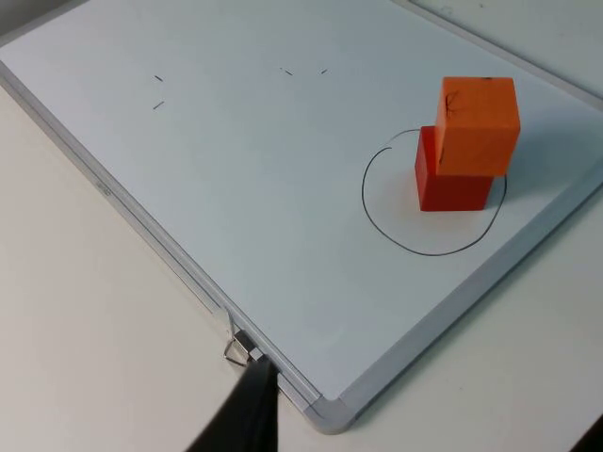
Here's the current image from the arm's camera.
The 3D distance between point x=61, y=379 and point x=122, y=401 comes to 5.2 centimetres.
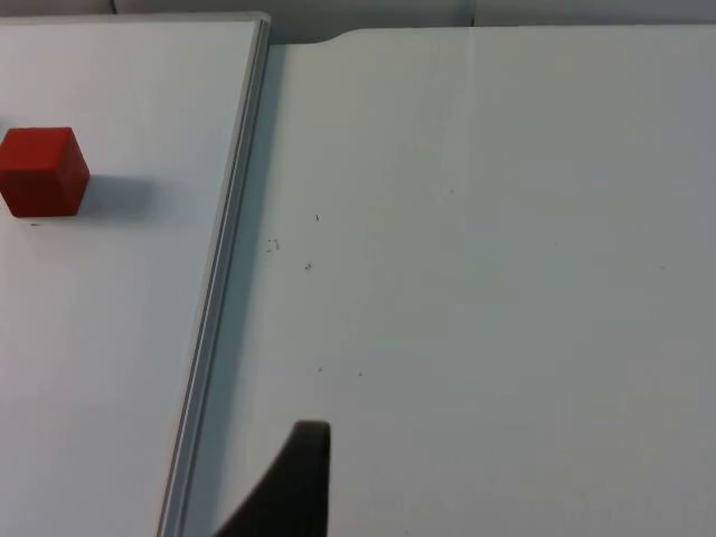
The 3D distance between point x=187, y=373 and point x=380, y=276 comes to 15.8 centimetres.
